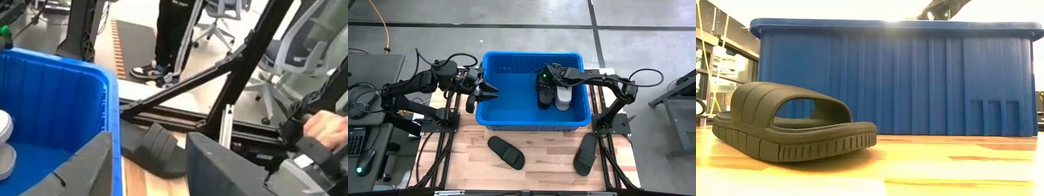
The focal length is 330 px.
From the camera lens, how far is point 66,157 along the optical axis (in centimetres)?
62.6

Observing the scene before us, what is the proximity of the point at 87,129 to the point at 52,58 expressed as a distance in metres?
0.144

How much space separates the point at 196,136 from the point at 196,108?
0.830 m

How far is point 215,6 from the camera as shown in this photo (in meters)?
3.538

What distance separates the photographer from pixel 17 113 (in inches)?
22.32

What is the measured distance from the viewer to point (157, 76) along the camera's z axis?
2570 millimetres

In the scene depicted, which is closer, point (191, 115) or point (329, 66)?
point (191, 115)

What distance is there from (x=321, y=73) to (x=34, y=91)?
8.276 ft

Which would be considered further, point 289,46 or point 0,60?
point 289,46

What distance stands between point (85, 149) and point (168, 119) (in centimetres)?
76.4

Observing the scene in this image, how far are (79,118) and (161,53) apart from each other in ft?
6.241

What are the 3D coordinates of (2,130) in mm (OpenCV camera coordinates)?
(-271, 52, 486)

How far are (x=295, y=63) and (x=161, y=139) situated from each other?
7.037ft

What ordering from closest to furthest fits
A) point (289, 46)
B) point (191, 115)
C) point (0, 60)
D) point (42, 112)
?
1. point (0, 60)
2. point (42, 112)
3. point (191, 115)
4. point (289, 46)

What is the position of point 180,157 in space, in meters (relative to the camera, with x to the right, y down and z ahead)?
(0.011, 0.126, 0.714)

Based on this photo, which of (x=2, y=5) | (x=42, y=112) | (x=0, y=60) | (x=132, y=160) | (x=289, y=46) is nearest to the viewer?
(x=2, y=5)

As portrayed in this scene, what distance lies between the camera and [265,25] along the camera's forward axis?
0.701 meters

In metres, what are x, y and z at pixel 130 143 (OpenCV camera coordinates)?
(-0.094, 0.096, 0.700)

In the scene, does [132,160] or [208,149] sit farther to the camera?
[132,160]

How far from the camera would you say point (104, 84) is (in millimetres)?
540

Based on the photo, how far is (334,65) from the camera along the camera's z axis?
8.794ft

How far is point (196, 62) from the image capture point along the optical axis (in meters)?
3.229

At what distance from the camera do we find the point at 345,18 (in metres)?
2.546
